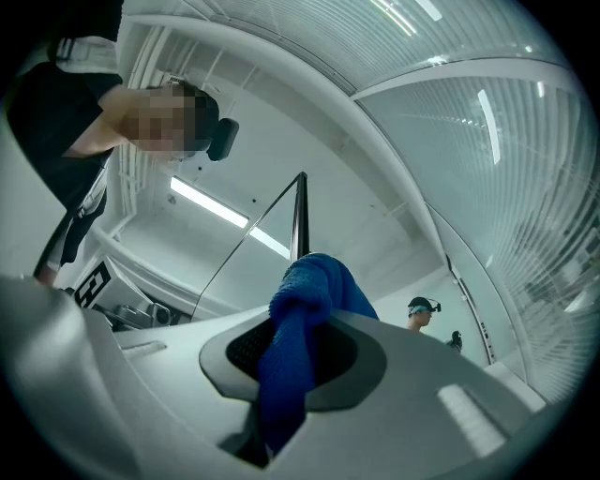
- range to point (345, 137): 131.9 cm
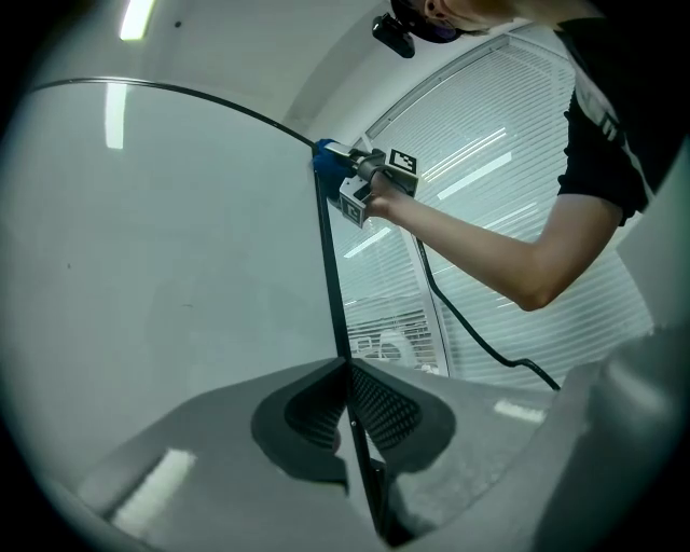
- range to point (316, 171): 28.8 cm
